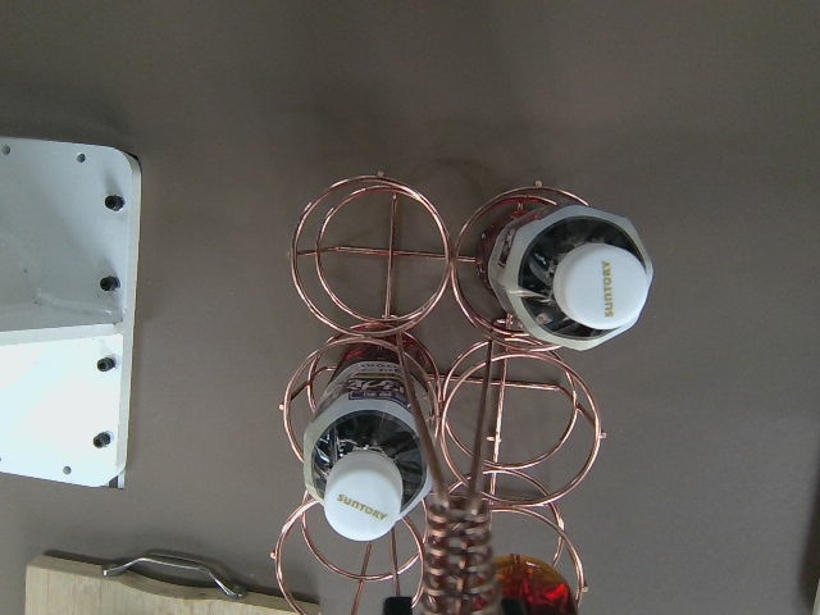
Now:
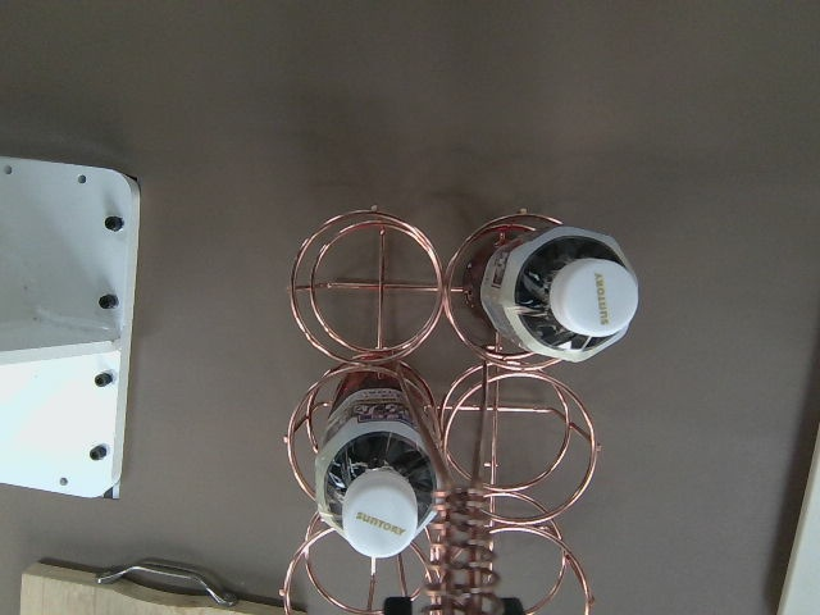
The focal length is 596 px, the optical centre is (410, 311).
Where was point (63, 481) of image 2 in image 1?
[67, 469]
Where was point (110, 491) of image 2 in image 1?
[115, 480]
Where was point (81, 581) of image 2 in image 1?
[86, 573]
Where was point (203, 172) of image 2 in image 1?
[204, 149]
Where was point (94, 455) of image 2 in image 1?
[97, 442]
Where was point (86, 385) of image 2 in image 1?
[88, 370]
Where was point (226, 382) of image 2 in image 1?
[231, 366]
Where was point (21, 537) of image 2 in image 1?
[25, 529]
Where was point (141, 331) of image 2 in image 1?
[144, 314]
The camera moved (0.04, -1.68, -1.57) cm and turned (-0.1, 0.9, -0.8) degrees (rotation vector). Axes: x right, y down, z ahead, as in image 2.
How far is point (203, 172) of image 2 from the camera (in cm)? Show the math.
Match in image 1: (204, 149)
Lens distortion: small
Corrected for the turn = (204, 149) rotated by (0.1, -0.9, 0.8) degrees = (196, 144)
Shift in y = 144 − 172 = -28 px
Pixels from centre = 144 − 311 = -167 px
Depth = (focal length × move down − pixels from centre × move ahead) / shift = (596 × (-1.68) − (-167) × (-1.57)) / (-28) = (-1001.28 − 262.19) / (-28) = -1263.47 / (-28) = 45.1 cm
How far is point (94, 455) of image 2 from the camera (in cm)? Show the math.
Match in image 1: (97, 442)
Lens distortion: small
Corrected for the turn = (97, 442) rotated by (0.1, -0.9, 0.8) degrees = (83, 438)
Shift in y = 438 − 455 = -17 px
Pixels from centre = 438 − 311 = 127 px
Depth = (focal length × move down − pixels from centre × move ahead) / shift = (596 × (-1.68) − 127 × (-1.57)) / (-17) = (-1001.28 − (-199.39)) / (-17) = -801.89 / (-17) = 47.2 cm
